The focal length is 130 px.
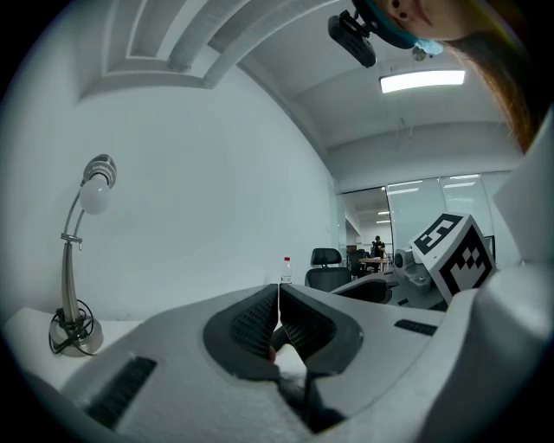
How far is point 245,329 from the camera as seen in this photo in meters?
0.062

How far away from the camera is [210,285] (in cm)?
47.0

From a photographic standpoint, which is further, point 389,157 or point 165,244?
point 389,157

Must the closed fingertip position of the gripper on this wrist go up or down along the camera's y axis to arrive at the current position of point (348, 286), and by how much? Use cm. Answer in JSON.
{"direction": "down", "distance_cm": 4.7}

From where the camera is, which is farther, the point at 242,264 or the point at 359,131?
the point at 359,131

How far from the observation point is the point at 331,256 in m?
1.295

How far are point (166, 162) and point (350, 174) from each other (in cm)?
293.3

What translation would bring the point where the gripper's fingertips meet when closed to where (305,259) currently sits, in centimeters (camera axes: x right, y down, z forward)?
(24.4, 29.1, 102.4)

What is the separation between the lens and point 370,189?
2207 mm

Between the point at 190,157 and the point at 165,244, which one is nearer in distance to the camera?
the point at 165,244

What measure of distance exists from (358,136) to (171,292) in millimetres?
3499

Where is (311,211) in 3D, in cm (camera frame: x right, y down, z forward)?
(33.8, -9.5, 130.3)

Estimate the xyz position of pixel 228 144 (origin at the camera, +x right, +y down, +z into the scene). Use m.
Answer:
(-0.255, -0.390, 0.592)

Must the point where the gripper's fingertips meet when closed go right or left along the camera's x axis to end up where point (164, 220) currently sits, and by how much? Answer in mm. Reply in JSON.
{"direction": "left", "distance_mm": 398}

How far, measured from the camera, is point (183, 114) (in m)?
0.405

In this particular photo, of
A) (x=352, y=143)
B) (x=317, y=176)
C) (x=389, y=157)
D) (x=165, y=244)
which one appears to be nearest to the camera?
(x=165, y=244)

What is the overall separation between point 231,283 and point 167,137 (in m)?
0.674

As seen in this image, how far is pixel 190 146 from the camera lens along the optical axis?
44.1 cm

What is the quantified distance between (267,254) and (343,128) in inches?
111.38

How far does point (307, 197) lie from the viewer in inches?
50.00

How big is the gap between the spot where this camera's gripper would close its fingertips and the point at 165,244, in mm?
466

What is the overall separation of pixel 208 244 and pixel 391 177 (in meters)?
3.010

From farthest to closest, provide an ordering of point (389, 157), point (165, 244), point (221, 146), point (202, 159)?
point (389, 157) → point (221, 146) → point (202, 159) → point (165, 244)

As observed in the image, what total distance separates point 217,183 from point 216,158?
125mm

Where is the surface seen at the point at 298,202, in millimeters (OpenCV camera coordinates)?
(173, -154, 1101)

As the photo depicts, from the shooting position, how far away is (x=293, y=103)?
5.133 ft

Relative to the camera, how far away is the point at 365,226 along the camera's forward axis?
14.578ft
